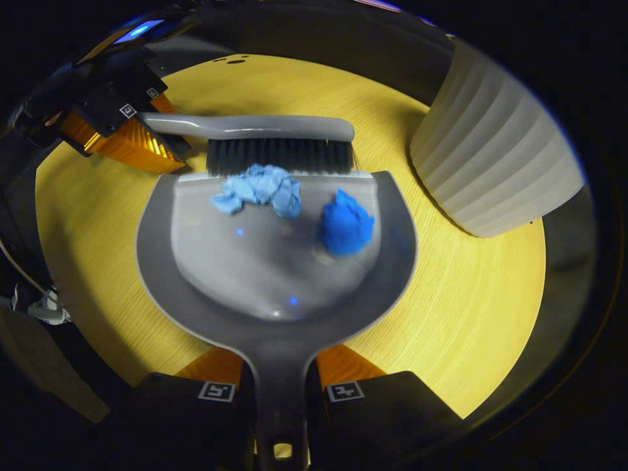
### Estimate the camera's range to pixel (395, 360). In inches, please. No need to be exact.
Somewhere near 6 inches.

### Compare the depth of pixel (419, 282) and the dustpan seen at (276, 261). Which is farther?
It's pixel (419, 282).

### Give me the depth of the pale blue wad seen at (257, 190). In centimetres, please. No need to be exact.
Its depth is about 16 centimetres.

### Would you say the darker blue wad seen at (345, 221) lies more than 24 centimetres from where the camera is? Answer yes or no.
no

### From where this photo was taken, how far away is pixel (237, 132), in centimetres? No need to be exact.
Roughly 14 centimetres.

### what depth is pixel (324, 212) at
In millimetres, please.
176 millimetres from the camera.

